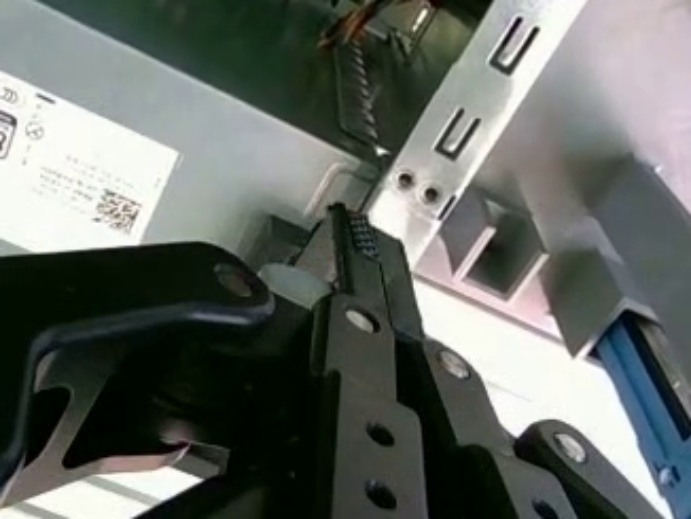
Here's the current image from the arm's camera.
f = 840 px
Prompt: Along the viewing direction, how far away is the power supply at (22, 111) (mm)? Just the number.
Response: 196

